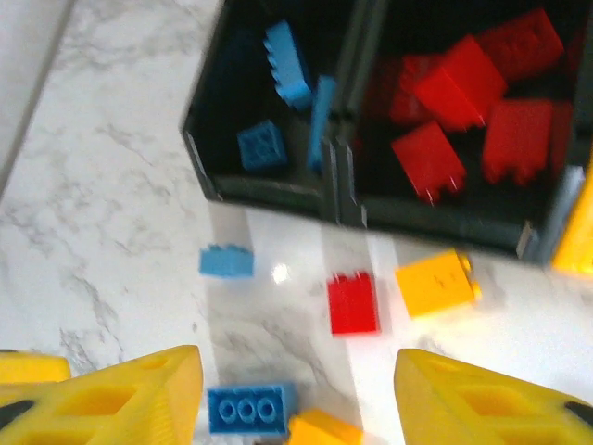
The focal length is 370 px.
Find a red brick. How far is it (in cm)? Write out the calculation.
Pixel: (352, 302)
Edge pixels: (349, 275), (355, 334)
Span in the image = sqrt((355 - 349)^2 + (334 - 275)^2) = 59 px
True span: about 4.0 cm
Depth = focal length * true span / span in the image = 370 * 4.0 / 59 = 25.1 cm
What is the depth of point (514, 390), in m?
0.068
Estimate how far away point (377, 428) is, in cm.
24.1
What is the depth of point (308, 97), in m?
0.300
